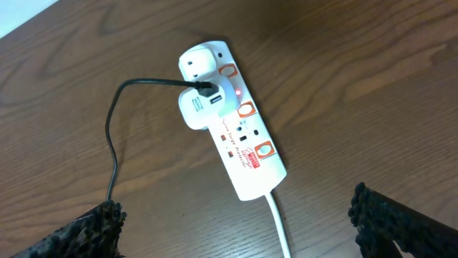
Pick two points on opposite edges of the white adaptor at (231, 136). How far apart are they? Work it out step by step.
Real size ~ 20.4 cm
Edges: (190, 49), (260, 196)
Apparent size = sqrt((260 - 190)**2 + (196 - 49)**2) = 163 px
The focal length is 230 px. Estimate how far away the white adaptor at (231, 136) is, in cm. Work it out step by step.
Distance = focal length * real size / apparent size = 230 * 20.4 / 163 = 28.8 cm
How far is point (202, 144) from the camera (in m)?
0.320
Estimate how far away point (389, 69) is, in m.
0.274
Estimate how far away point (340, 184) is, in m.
0.279
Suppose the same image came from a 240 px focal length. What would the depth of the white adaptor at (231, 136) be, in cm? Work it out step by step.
Distance = focal length * real size / apparent size = 240 * 20.4 / 163 = 30.0 cm
